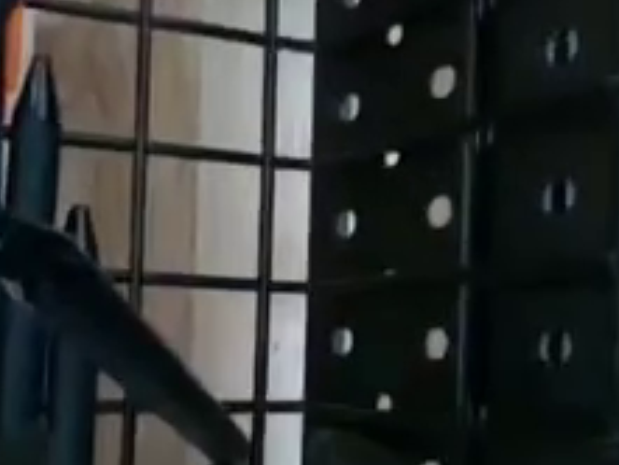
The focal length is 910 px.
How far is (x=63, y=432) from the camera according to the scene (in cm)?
15.8

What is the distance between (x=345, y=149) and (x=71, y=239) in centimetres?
7.4

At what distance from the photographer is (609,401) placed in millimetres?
154

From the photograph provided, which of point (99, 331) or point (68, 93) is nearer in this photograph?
point (99, 331)

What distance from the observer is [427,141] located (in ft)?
0.620

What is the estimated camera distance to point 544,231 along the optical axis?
0.549ft

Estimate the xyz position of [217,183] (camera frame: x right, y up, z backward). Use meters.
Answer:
(-0.023, 0.012, -0.221)

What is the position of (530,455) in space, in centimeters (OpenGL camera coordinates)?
(3.7, -3.8, -16.4)

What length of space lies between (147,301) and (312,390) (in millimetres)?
42

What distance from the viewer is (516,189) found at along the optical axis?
173mm

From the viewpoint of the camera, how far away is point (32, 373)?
0.154 m

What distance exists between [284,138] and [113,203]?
4.5cm

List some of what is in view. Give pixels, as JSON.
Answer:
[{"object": "wire basket", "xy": [147, 298]}]

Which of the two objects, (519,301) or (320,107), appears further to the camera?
(320,107)

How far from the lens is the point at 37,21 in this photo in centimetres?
19.7

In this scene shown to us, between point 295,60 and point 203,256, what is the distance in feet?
0.169

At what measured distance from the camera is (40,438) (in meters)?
0.095
